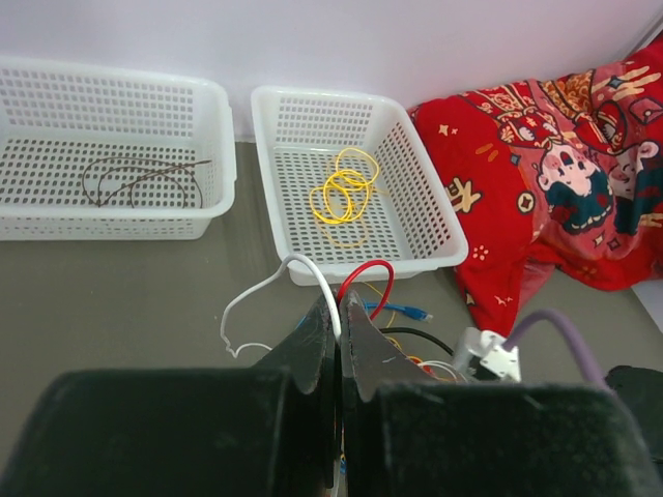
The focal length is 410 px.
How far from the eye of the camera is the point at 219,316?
51.3cm

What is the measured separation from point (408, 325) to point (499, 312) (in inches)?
5.66

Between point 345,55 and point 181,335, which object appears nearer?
point 181,335

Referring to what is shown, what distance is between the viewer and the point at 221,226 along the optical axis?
1.935ft

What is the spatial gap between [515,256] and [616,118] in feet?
0.940

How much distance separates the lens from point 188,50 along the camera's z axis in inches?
23.04

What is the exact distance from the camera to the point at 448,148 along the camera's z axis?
0.682 m

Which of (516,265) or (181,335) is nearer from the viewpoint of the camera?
(181,335)

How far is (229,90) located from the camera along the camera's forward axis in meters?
0.654

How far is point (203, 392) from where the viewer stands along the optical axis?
3.3 centimetres

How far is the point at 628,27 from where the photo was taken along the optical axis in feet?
2.399

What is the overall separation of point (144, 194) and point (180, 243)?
0.100 m

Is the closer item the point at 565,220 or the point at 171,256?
the point at 171,256

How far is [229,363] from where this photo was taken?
483 mm

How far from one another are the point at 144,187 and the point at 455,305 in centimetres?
49.7

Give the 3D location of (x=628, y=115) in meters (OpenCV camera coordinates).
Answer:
(0.470, -0.216, 0.645)

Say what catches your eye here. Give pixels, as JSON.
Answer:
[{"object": "white cable", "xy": [300, 258]}]

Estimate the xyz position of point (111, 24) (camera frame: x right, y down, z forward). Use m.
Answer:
(-0.301, -0.300, 0.534)
